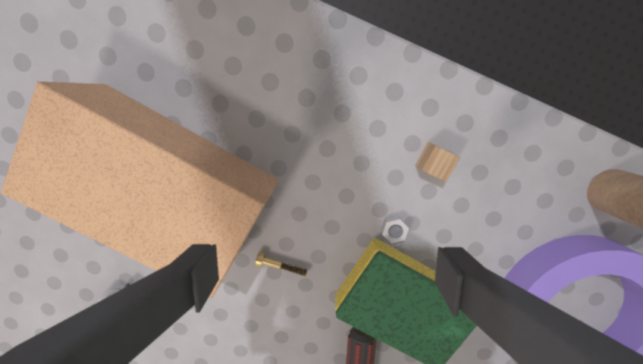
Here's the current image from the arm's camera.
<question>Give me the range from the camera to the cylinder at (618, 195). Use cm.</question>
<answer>20.3 centimetres</answer>
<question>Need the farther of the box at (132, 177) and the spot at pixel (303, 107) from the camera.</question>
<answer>the spot at pixel (303, 107)</answer>
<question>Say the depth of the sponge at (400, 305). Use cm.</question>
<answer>22.3 centimetres</answer>
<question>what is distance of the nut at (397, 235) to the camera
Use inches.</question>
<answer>9.2 inches</answer>
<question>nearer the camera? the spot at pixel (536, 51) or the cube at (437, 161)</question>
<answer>the cube at (437, 161)</answer>
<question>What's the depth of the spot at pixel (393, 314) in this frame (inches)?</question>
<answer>8.8 inches</answer>
